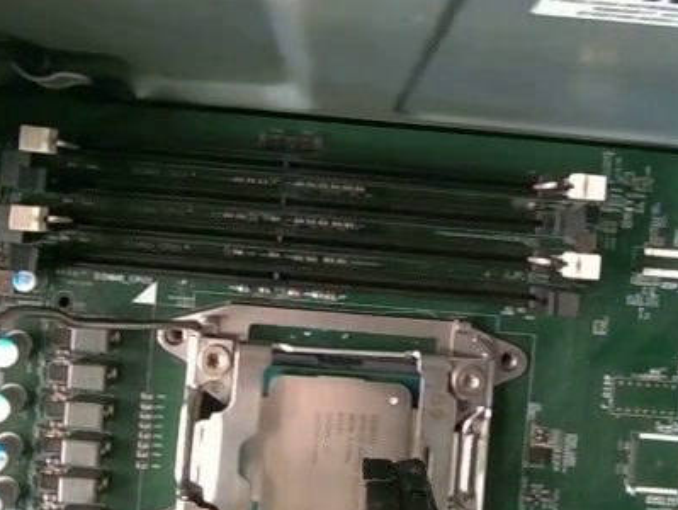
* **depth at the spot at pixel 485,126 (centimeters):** 19
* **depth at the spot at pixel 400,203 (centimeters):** 19
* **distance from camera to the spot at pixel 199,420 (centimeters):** 18
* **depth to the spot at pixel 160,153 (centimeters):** 19
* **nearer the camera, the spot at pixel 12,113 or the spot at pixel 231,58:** spot at pixel 231,58
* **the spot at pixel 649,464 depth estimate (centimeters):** 19
